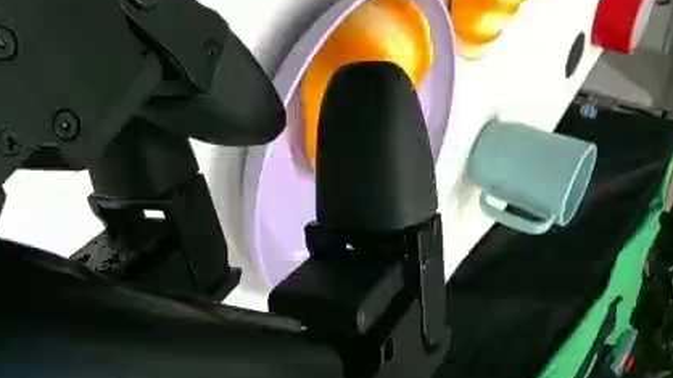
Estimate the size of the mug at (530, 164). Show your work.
Actual size ≈ 9.3 cm
Opposite edges: (512, 228), (540, 130)
Size in the image = √((540 - 512)² + (228 - 130)²) = 102 px
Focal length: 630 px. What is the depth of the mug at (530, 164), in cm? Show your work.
Distance = focal length · actual size / size in the image = 630 · 9.3 / 102 = 57.4 cm
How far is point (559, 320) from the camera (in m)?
0.98
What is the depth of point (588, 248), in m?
1.05
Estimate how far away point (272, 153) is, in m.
0.32
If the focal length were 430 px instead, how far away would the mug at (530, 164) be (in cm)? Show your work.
Distance = focal length · actual size / size in the image = 430 · 9.3 / 102 = 39.2 cm
